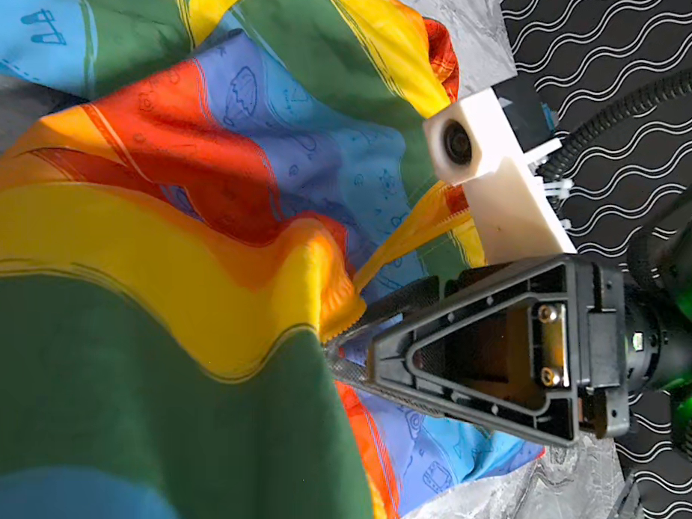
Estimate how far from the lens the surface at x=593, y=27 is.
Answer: approx. 723 mm
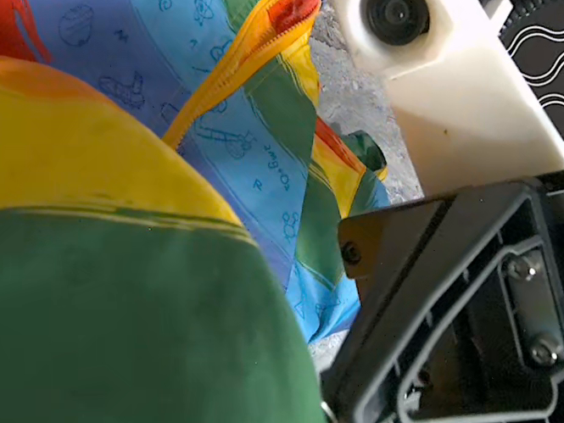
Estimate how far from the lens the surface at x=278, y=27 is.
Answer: approx. 359 mm
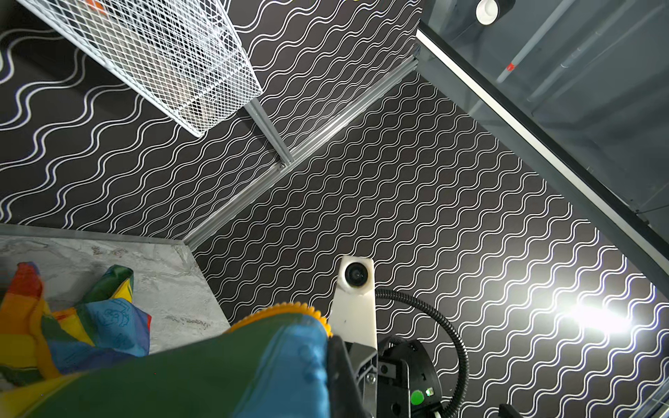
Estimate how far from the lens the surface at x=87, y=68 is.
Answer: approx. 287 mm
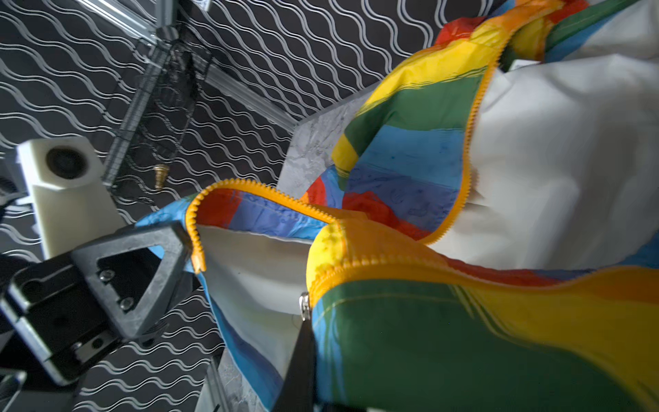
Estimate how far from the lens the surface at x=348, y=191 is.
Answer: approx. 331 mm
